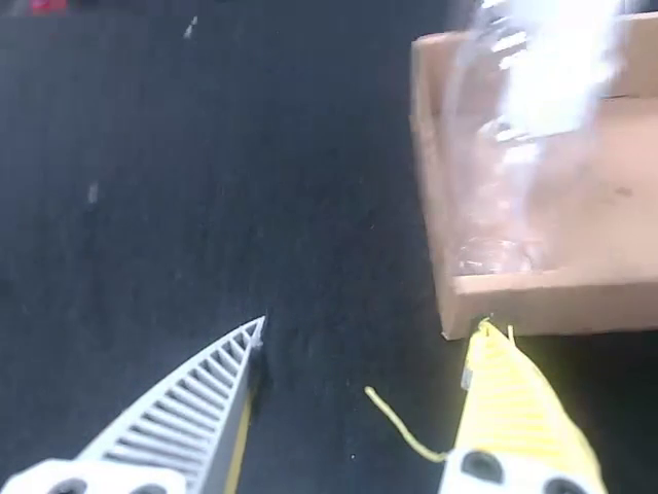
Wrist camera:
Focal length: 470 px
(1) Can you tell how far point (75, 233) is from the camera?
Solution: Around 0.273 m.
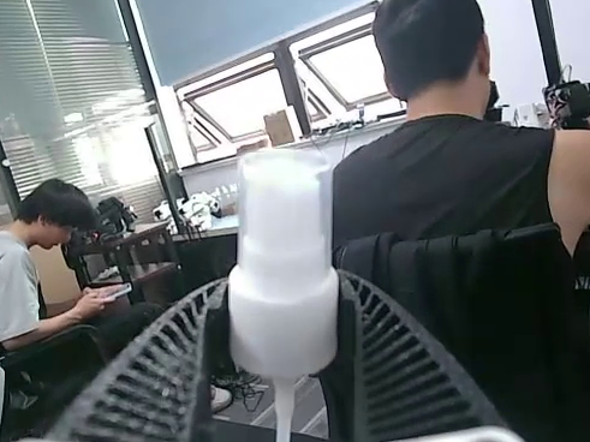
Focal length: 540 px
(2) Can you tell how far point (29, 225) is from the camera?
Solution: Around 1.962 m.
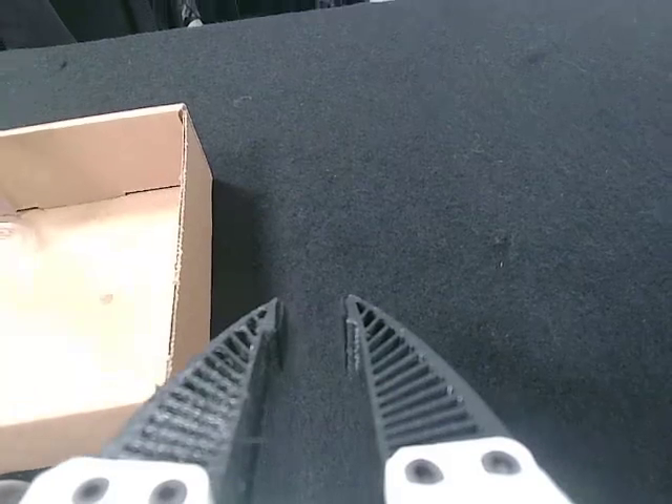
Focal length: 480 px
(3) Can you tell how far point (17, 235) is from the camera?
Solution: Around 0.265 m.
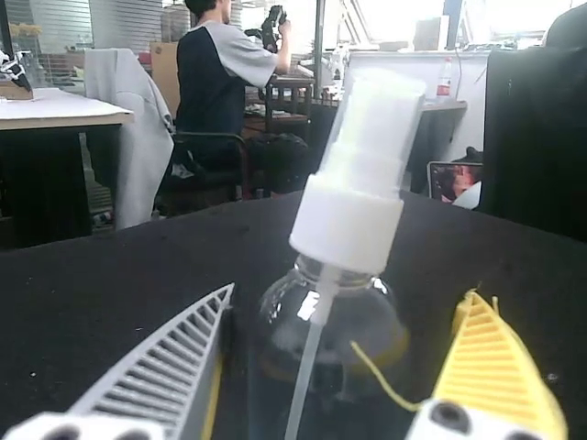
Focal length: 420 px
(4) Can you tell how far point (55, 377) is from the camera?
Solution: Around 0.208 m.
